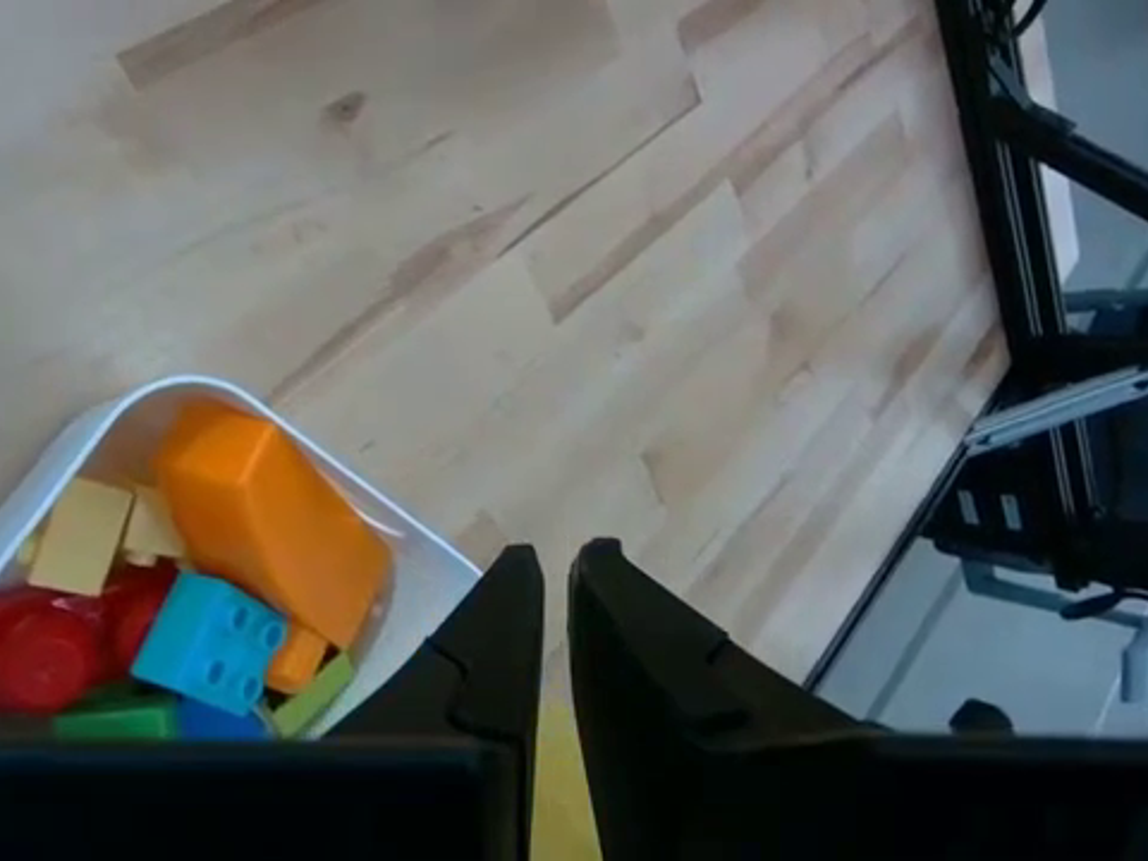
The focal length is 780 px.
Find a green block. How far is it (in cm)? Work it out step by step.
Position in the image: (135, 718)
Opposite edges: (53, 723), (172, 717)
Size in the image = sqrt((172 - 53)^2 + (723 - 717)^2) = 119 px
True size: about 3.2 cm
Depth = focal length * true size / size in the image = 780 * 3.2 / 119 = 21.0 cm
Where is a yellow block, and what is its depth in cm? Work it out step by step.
Position in the image: (87, 517)
Opposite edges: (63, 590), (99, 483)
Size in the image = sqrt((99 - 63)^2 + (590 - 483)^2) = 113 px
True size: about 3.2 cm
Depth = focal length * true size / size in the image = 780 * 3.2 / 113 = 22.1 cm
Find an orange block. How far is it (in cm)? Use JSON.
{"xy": [273, 534], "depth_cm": 21.2}
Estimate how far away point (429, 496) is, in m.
0.333
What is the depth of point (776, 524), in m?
0.488
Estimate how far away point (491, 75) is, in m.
0.335
